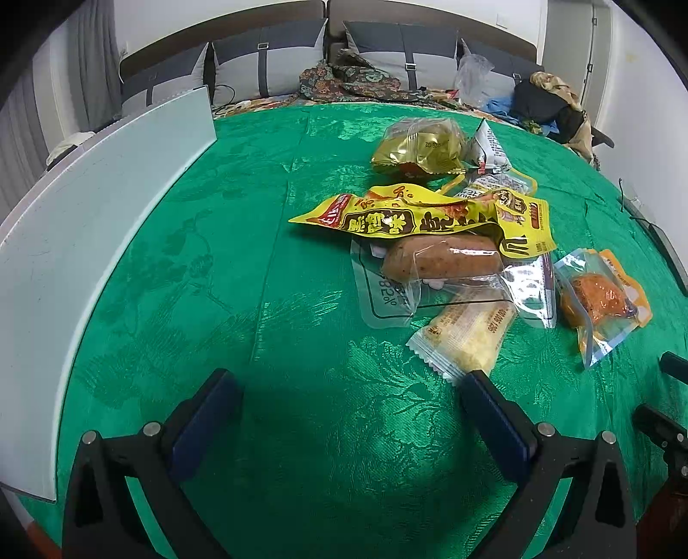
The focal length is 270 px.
**Question:** how far away is the gold packet at (417,148) from the camera in this shot
**Answer:** 17.8 cm

**Question:** how far away is the surface at (453,409) from the camera in this shot
**Answer:** 10.3 cm

**Question:** how far away is the green counter at (215,267) from the camera in this shot
**Answer:** 15.6 cm

